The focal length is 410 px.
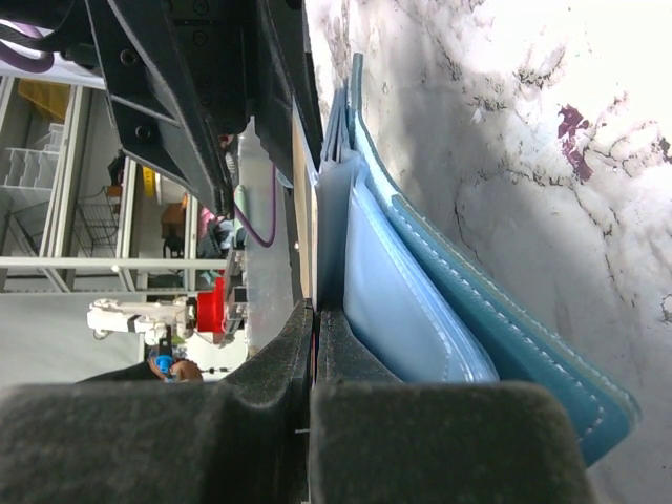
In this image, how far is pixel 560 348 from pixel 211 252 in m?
2.229

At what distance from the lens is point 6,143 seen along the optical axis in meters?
2.086

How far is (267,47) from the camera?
0.161 metres

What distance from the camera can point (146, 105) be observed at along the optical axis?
6.36 inches

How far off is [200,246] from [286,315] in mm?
1811

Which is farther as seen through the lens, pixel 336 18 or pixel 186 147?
pixel 336 18

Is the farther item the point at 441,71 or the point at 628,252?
the point at 441,71

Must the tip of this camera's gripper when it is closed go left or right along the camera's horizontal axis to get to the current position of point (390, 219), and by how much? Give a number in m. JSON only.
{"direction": "right", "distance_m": 0.017}

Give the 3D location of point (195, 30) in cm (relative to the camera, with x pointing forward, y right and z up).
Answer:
(17.7, -6.2, 9.7)

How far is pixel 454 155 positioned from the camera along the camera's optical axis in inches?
7.12

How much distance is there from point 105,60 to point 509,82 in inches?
6.09

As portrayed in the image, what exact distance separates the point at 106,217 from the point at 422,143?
96.11 inches

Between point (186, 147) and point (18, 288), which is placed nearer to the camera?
point (186, 147)

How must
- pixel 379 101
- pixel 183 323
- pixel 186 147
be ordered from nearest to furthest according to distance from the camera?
pixel 186 147 → pixel 379 101 → pixel 183 323

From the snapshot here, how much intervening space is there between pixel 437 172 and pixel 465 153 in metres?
0.022

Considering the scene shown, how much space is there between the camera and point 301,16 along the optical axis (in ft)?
0.536

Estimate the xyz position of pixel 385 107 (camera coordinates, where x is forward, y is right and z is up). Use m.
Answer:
(0.247, 0.028, 0.089)

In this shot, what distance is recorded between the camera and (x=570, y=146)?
124 millimetres

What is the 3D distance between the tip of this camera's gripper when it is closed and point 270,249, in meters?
0.463

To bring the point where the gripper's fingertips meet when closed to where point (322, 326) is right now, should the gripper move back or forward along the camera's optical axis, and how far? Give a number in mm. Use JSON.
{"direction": "back", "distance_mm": 35}

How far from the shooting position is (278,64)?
156mm

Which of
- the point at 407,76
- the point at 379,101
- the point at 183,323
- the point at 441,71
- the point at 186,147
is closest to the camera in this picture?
the point at 186,147

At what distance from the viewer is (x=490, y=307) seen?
0.070 metres

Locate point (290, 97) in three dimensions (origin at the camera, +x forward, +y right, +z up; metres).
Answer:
(0.153, -0.018, 0.059)

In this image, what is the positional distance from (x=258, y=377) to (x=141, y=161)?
13.2 cm

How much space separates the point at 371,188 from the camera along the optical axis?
0.336ft

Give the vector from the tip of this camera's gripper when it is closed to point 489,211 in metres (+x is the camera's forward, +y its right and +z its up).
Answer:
(0.009, 0.064, 0.036)
